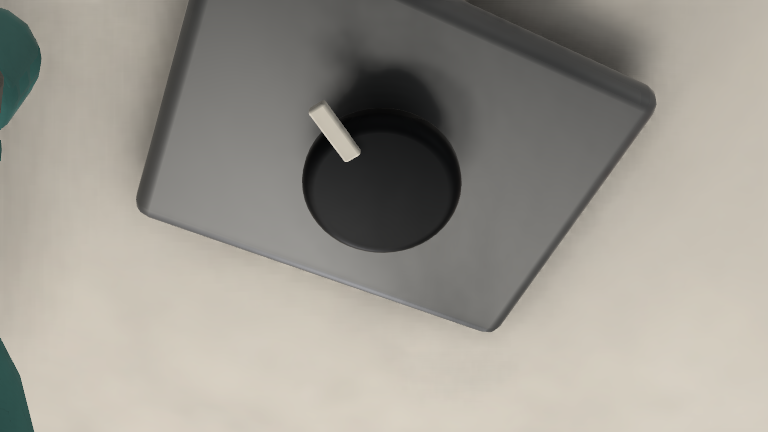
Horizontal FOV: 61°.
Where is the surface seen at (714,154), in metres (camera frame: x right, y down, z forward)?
(0.105, -0.020, 0.208)

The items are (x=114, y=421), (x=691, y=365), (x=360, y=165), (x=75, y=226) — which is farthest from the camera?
(x=114, y=421)

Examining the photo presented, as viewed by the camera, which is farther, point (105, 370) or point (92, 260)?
point (105, 370)

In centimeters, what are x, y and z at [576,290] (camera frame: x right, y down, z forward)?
(7.1, 2.7, 24.0)

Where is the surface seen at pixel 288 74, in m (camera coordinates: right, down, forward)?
(-0.026, -0.038, 0.177)

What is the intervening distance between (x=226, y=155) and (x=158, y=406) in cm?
14.0

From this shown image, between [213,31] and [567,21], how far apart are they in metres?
0.10

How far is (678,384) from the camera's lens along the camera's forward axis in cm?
26.6

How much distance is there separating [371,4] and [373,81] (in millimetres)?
21

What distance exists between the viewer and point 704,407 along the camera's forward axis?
27.3cm

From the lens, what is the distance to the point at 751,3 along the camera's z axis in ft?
0.60

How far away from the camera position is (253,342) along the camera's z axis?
0.841 ft

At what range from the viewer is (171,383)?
27.0 centimetres

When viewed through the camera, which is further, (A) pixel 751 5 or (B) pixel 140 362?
(B) pixel 140 362

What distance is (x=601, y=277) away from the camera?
0.775 feet

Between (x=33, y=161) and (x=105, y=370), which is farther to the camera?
(x=105, y=370)

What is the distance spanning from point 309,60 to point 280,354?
0.13 meters

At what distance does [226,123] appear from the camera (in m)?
0.18

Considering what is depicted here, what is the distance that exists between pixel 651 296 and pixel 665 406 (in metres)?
0.06

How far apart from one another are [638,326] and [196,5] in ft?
0.63

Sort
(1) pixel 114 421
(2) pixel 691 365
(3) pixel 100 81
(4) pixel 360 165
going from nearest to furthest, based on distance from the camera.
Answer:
(4) pixel 360 165 < (3) pixel 100 81 < (2) pixel 691 365 < (1) pixel 114 421

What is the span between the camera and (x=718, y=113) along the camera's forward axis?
0.20m

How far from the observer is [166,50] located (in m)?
0.19
